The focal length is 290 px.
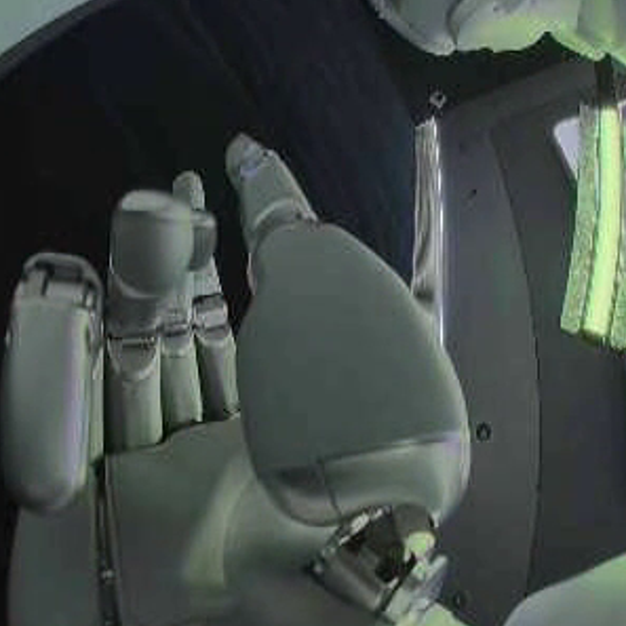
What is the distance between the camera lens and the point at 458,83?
85.26 inches

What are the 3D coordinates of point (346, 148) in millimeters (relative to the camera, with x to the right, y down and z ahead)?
(190, -653, 1336)

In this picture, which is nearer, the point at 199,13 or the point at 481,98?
the point at 199,13

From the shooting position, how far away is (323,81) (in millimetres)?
1202

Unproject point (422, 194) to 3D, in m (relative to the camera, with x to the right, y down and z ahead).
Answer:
(0.926, -0.736, 2.194)

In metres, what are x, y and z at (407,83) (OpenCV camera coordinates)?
(0.949, -1.611, 2.199)

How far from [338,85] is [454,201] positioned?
1.21 m

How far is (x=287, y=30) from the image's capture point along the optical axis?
987 millimetres

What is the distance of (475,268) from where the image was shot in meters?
1.73

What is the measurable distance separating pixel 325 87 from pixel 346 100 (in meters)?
0.22

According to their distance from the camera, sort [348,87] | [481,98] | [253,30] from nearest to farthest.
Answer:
[253,30] → [348,87] → [481,98]

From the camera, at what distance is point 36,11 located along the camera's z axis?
0.09 m

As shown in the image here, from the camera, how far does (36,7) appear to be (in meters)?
0.09

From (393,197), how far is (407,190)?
1.191 ft

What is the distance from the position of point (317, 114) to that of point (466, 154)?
1638 millimetres

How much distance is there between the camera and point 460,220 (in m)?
1.93

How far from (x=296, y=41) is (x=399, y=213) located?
1.16 m

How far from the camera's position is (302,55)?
106.2cm

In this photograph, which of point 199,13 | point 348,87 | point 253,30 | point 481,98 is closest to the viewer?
point 199,13

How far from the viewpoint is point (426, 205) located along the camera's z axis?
7.017 ft

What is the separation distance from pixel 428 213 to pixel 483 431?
51.70 inches

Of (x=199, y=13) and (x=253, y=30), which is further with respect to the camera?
(x=253, y=30)
